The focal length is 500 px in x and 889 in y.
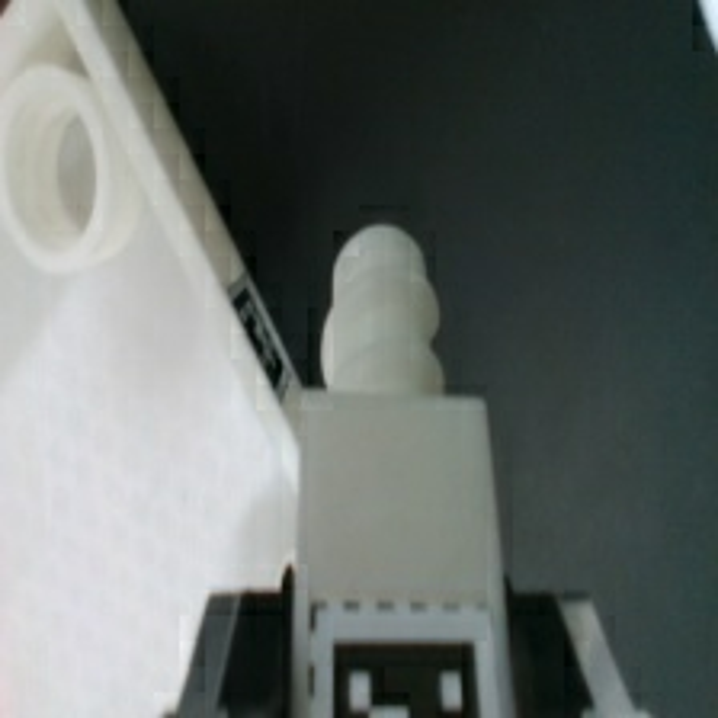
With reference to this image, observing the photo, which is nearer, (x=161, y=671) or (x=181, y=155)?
(x=181, y=155)

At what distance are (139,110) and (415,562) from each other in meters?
0.116

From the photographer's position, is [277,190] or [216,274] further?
[277,190]

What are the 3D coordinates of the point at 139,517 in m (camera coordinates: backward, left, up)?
(-0.184, 0.081, -0.034)

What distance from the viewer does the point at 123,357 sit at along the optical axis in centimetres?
17.7

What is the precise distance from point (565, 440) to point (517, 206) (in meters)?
0.052

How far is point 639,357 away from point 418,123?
0.093 m

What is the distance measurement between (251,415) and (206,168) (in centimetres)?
5.0

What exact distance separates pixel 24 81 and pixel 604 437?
201 mm

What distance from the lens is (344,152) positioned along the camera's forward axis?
17.3 cm

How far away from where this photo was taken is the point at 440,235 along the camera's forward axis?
0.581 feet

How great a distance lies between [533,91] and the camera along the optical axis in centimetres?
17.3

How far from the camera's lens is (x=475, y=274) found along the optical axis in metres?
0.179

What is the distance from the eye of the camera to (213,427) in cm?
18.1

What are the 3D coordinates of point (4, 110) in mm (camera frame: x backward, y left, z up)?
(-147, 104, 40)

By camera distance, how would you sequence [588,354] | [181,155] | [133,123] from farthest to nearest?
[588,354] > [181,155] > [133,123]

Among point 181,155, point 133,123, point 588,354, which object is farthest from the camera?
point 588,354

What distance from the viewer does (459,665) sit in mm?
72

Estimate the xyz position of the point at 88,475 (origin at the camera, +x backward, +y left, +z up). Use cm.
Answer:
(-18.1, 9.8, -2.5)

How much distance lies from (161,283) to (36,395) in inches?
1.96

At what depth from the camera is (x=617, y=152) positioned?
0.176 meters

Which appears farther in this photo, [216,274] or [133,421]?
[133,421]

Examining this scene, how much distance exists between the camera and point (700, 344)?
0.184m
